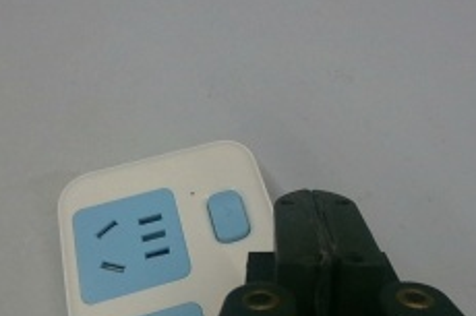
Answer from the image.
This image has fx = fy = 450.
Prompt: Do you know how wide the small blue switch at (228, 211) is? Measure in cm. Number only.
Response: 1.1

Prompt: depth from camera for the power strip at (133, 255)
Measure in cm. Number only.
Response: 14.2

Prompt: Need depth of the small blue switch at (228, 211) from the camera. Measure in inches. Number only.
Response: 5.8

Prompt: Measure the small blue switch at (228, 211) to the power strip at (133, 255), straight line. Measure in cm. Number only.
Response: 3.3

